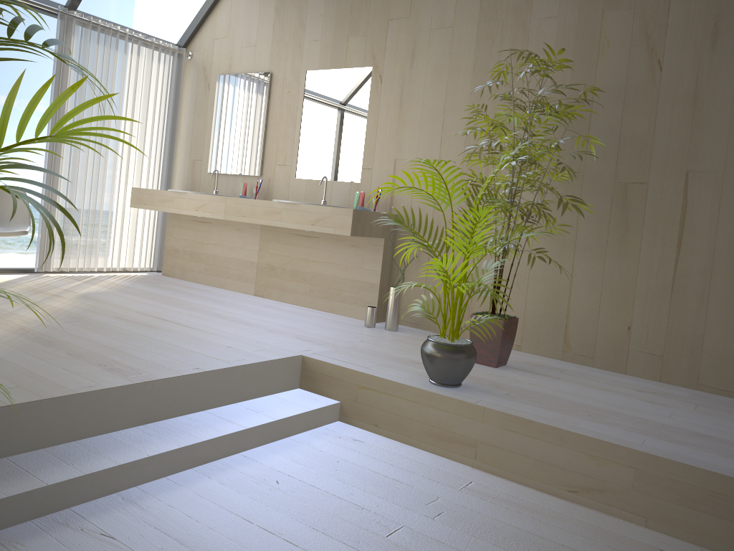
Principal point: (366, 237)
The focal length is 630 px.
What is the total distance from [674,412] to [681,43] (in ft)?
6.52

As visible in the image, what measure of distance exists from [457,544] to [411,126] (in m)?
3.04

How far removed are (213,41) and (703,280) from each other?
4.44 metres

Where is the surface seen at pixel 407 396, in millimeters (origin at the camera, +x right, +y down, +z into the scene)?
(182, 714, 2853)

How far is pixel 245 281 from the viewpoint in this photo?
205 inches

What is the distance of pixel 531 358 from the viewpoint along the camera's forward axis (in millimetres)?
3782

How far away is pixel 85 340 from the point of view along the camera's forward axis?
120 inches

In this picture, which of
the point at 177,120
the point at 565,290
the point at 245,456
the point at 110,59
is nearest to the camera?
the point at 245,456

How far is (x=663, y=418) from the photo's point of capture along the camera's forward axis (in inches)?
108

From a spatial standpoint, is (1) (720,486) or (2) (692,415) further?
(2) (692,415)

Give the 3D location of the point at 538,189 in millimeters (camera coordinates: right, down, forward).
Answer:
(928, -257, 3428)

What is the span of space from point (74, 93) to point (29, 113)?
14.0ft

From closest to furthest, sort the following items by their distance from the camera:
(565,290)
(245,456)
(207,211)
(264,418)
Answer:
1. (245,456)
2. (264,418)
3. (565,290)
4. (207,211)

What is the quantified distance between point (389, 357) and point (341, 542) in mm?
1490

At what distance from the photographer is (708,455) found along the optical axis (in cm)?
231

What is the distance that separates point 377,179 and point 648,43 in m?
1.97

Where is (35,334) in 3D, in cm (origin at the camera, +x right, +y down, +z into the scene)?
(-159, 47, 305)

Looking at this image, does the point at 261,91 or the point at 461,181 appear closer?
the point at 461,181

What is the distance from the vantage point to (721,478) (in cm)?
213

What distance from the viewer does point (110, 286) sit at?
15.8 ft

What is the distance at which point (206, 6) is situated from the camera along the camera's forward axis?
575cm

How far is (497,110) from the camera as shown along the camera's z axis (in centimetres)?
412

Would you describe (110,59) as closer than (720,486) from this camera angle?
No
